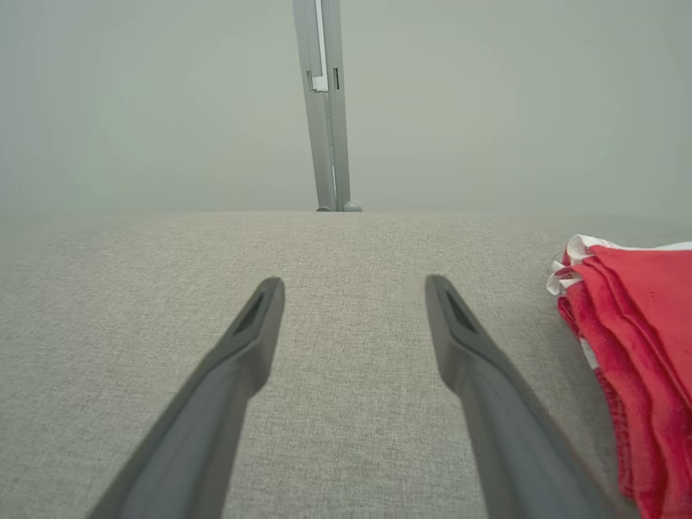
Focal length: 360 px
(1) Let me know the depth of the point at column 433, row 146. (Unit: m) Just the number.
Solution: 0.632
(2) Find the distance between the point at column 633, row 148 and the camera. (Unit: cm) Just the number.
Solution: 57.4
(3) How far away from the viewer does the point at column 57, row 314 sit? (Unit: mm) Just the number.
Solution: 280
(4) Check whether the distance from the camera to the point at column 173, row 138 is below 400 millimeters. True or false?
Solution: False.
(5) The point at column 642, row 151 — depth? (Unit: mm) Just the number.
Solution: 574
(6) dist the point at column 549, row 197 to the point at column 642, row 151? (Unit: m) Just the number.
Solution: 0.151
